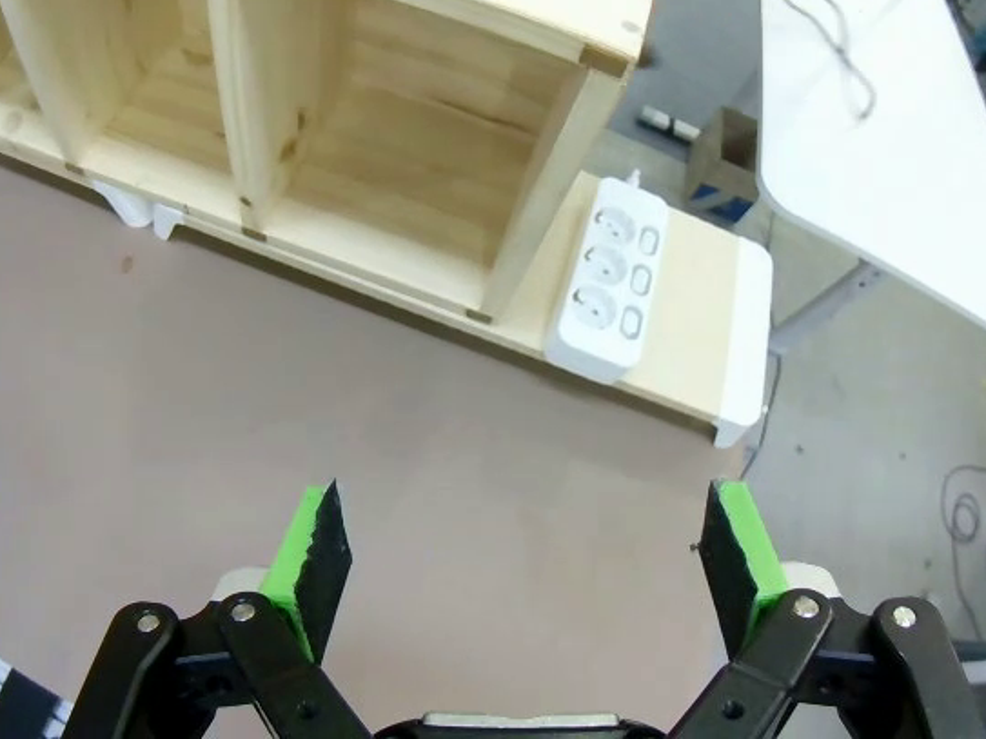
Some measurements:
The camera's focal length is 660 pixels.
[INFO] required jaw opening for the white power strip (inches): 2.7
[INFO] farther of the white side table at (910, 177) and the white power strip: white side table
